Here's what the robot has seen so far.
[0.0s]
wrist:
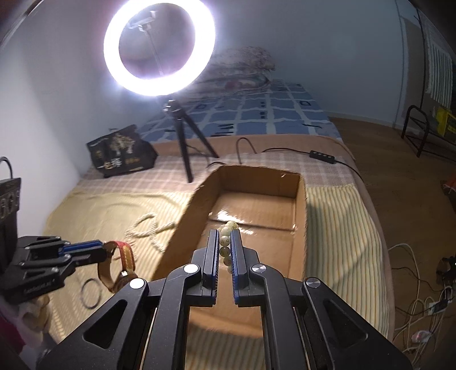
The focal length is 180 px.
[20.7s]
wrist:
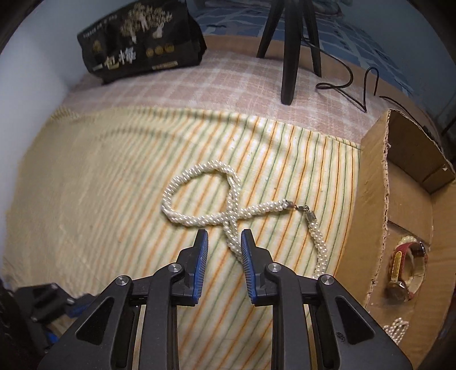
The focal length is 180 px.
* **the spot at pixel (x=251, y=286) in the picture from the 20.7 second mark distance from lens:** 6.6 cm
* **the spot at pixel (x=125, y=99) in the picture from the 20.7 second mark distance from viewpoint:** 21.7 cm
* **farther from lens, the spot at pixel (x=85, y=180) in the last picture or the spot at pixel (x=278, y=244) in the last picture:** the spot at pixel (x=85, y=180) in the last picture
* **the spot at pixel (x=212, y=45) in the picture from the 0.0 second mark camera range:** 24.4 cm
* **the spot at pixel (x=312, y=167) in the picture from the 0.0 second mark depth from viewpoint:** 38.4 cm
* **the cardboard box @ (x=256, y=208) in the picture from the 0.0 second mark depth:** 31.9 cm
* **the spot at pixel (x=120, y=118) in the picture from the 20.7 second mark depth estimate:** 19.6 cm
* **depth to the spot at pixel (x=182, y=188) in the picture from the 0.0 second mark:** 41.0 cm
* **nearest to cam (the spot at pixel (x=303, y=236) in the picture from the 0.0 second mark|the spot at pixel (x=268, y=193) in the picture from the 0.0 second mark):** the spot at pixel (x=303, y=236) in the picture from the 0.0 second mark
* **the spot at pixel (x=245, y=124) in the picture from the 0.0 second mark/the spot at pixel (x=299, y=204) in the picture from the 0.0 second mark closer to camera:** the spot at pixel (x=299, y=204) in the picture from the 0.0 second mark
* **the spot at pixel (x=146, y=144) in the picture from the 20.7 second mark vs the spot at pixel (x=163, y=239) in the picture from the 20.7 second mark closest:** the spot at pixel (x=163, y=239) in the picture from the 20.7 second mark
